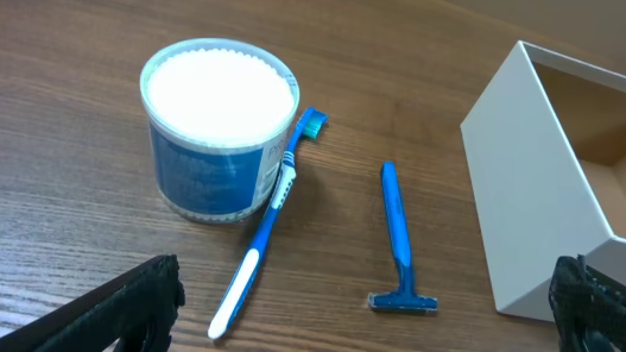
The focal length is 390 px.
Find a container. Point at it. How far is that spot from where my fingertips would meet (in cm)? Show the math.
Where the fingertips would meet: pixel (364, 275), depth ≈ 9.5 cm
Container: pixel (215, 177), depth ≈ 20.0 cm
Forward = object depth - fingertip depth = 20.0 - 9.5 = 10.5 cm
Right of the fingertips ≈ -7.8 cm
Down from the fingertips ≈ -1.4 cm
Distance = sqrt(forward^2 + right^2 + down^2) = sqrt(10.5^2 + (-7.8)^2 + (-1.4)^2) = 13.2 cm
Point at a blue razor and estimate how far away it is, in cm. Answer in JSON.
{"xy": [399, 300], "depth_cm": 23.2}
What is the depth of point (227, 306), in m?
0.198
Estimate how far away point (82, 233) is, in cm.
20.7
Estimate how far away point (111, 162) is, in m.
0.240
